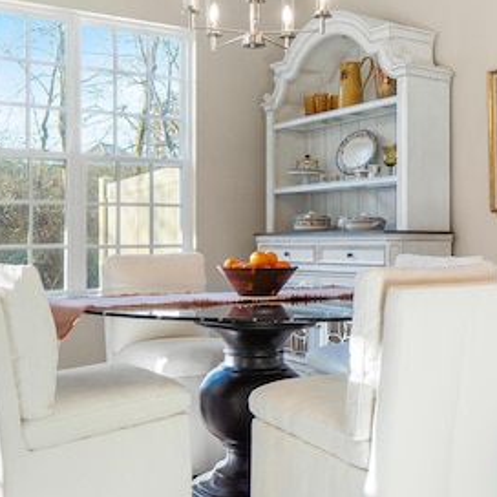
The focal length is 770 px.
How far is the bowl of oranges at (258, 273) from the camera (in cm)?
294.9
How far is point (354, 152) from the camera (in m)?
4.824
